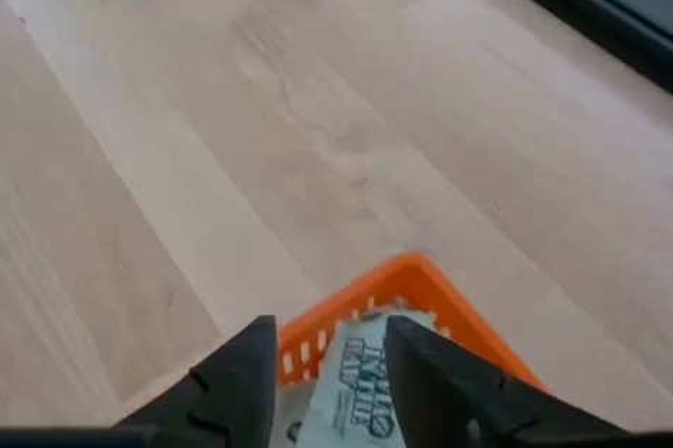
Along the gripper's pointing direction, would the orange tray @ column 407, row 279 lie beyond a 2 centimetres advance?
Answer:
Yes.
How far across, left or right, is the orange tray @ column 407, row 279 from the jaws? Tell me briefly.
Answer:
2.9 centimetres right, more or less.
